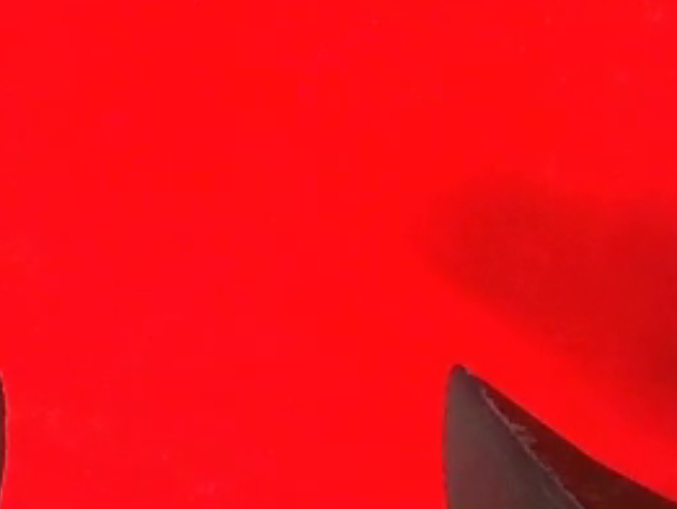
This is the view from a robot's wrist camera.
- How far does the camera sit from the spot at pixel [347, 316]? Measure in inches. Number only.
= 8.2
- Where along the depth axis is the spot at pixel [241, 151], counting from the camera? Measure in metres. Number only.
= 0.203
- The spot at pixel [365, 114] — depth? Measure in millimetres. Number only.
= 193
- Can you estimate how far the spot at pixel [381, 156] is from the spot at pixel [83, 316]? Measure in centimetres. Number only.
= 8.1
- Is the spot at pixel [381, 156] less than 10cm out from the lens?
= No.
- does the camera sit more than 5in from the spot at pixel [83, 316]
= Yes.
